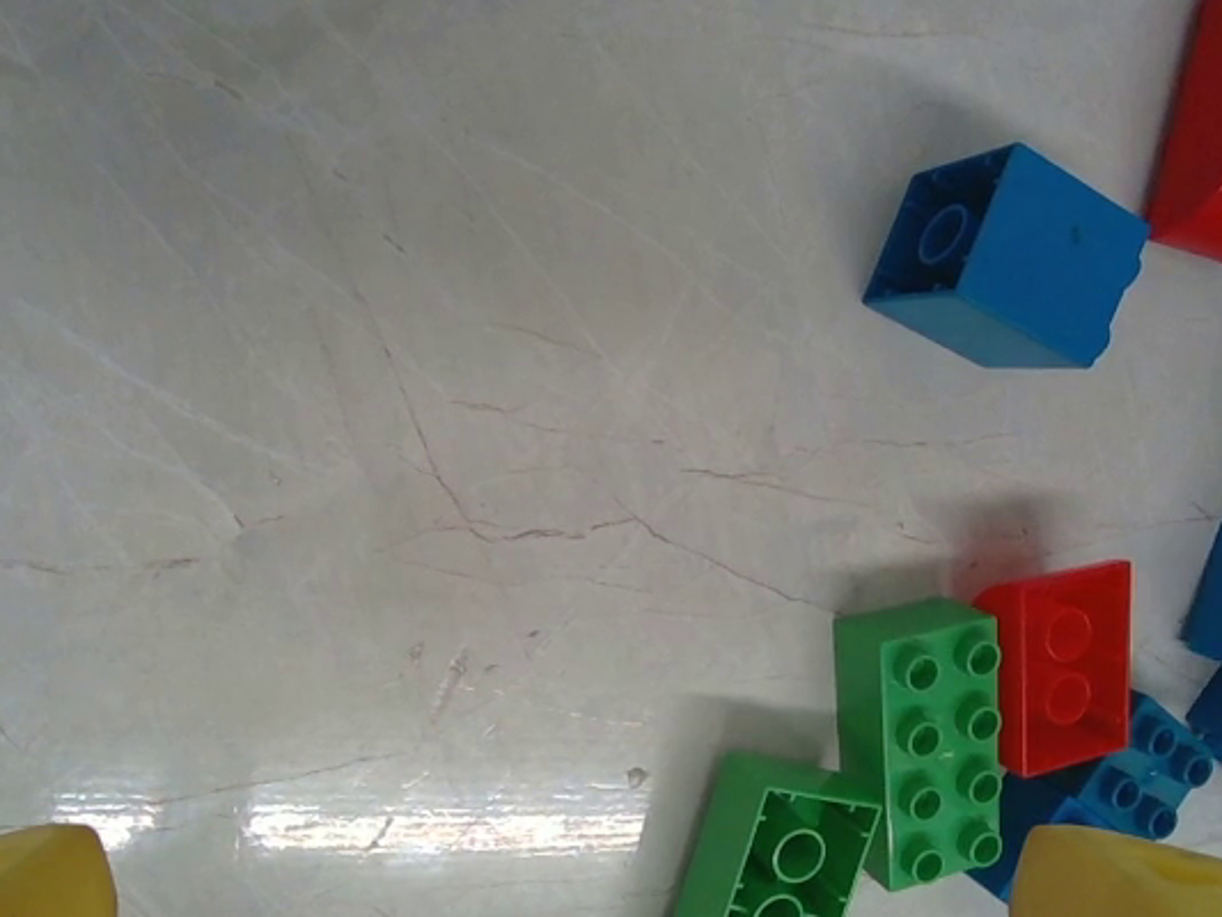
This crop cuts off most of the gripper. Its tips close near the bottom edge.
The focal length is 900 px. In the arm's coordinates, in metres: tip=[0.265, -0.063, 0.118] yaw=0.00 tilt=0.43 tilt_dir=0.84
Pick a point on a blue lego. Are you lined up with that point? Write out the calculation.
Blue lego: pixel (1009, 262)
Going straight down, the gripper lands at: (417, 639)
Offset right in the image ≈ 0.113 m
Offset up in the image ≈ 0.076 m
Image right, in the arm's axes = (cos(yaw), sin(yaw)) = (cos(0.00), sin(0.00)) = (1.000, 0.000)
Image up, in the arm's axes = (-sin(yaw), cos(yaw)) = (0.000, 1.000)
Move = offset right · image right + offset up · image up = 0.113 · (1.000, 0.000) + 0.076 · (0.000, 1.000) = (0.113, 0.076) m
Target = tip + move = (0.265, -0.063) + (0.113, 0.076) = (0.378, 0.013) m
Distance to move = √(0.113² + 0.076²) = 0.136 m
Lined up (within 0.02 m)? 0.136 ≥ 0.02, so no
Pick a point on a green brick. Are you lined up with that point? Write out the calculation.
Green brick: pixel (789, 828)
Going straight down, the gripper lands at: (417, 639)
Offset right in the image ≈ 0.077 m
Offset up in the image ≈ -0.043 m
Image right, in the arm's axes = (cos(yaw), sin(yaw)) = (cos(0.00), sin(0.00)) = (1.000, 0.000)
Image up, in the arm's axes = (-sin(yaw), cos(yaw)) = (0.000, 1.000)
Move = offset right · image right + offset up · image up = 0.077 · (1.000, 0.000) + (-0.043) · (0.000, 1.000) = (0.077, -0.043) m
Target = tip + move = (0.265, -0.063) + (0.077, -0.043) = (0.342, -0.106) m
Distance to move = √(0.077² + (-0.043)²) = 0.088 m
Lined up (within 0.02 m)? 0.088 ≥ 0.02, so no
